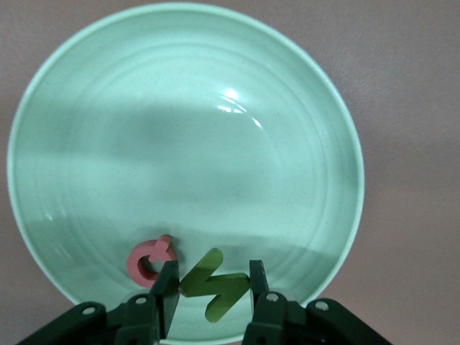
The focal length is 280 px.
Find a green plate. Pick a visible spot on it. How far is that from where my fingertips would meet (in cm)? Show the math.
Where the fingertips would meet: pixel (213, 274), depth: about 16.4 cm
Green plate: pixel (187, 108), depth: about 16.4 cm
Ahead = object depth - fingertip depth = 16.4 - 16.4 = 0.0 cm
Right of the fingertips: about -1.5 cm
Down from the fingertips: about -9.8 cm
Distance = sqrt(ahead^2 + right^2 + down^2) = sqrt(0.0^2 + (-1.5)^2 + (-9.8)^2) = 9.9 cm
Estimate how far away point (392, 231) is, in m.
0.181
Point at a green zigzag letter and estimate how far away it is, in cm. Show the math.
Pixel: (215, 288)
Opposite edges: (194, 266), (234, 304)
Span in the image = sqrt((234 - 194)^2 + (304 - 266)^2) = 55 px
True span: about 3.0 cm
Distance from the camera = focal length * true span / span in the image = 280 * 3.0 / 55 = 15.3 cm
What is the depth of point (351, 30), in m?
0.154
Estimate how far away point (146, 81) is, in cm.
16.1
